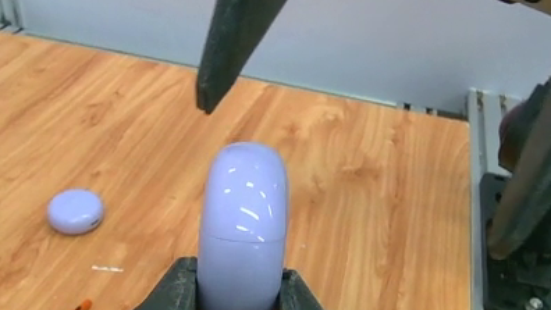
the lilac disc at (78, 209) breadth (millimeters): 48
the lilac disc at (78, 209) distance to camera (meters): 0.48
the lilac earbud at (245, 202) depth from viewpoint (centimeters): 12
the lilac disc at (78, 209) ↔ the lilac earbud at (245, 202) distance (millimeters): 387
